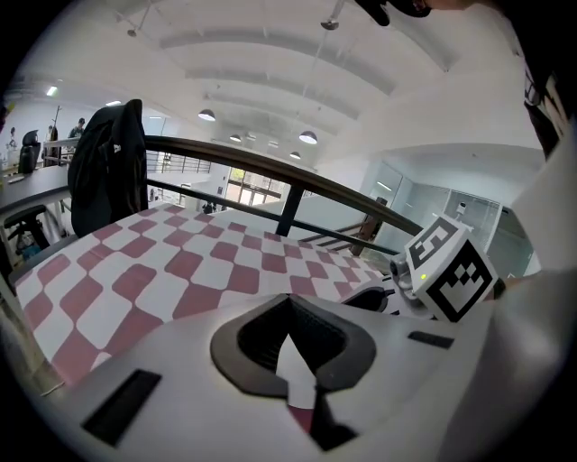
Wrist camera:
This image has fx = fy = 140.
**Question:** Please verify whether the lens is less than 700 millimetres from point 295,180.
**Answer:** Yes

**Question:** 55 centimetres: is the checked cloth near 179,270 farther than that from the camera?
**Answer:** No

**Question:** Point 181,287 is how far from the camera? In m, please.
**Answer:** 0.189 metres, roughly.

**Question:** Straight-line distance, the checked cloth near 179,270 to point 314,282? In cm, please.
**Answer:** Looks like 31.0 centimetres.

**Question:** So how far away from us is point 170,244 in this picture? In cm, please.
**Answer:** Looks like 26.9 centimetres.

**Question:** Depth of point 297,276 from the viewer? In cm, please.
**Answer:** It's about 34.0 centimetres away.

